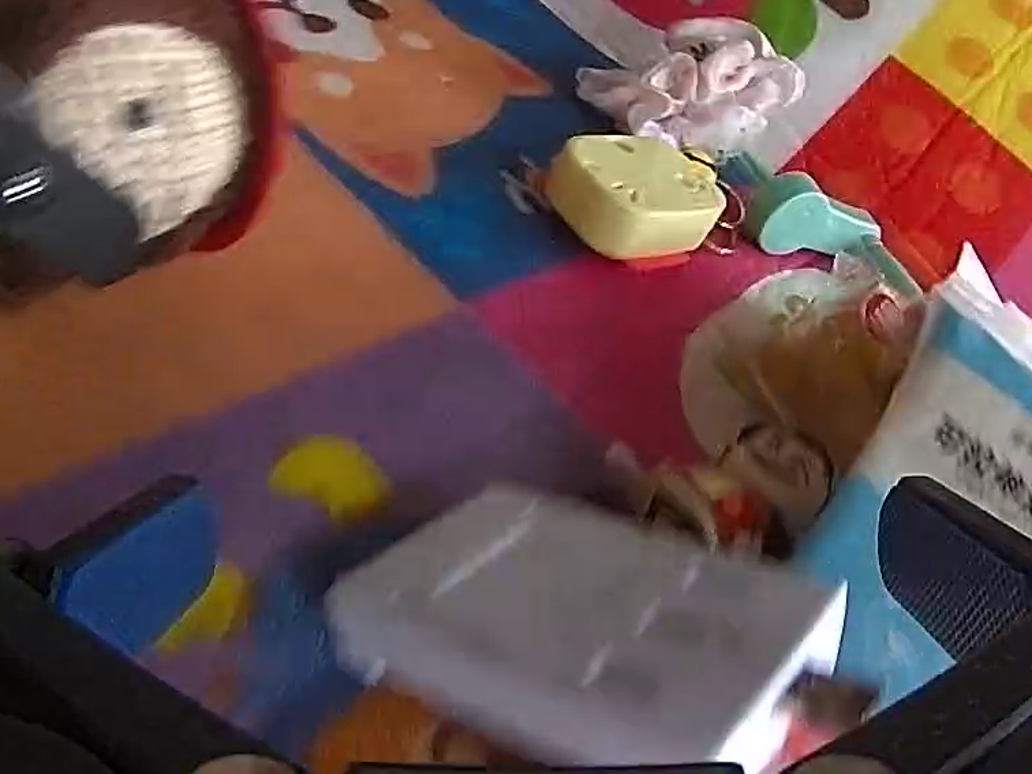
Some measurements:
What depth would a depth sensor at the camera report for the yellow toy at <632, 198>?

~11.4 in.

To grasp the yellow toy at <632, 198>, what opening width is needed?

~2.0 in.

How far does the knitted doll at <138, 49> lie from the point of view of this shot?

~6.6 in.

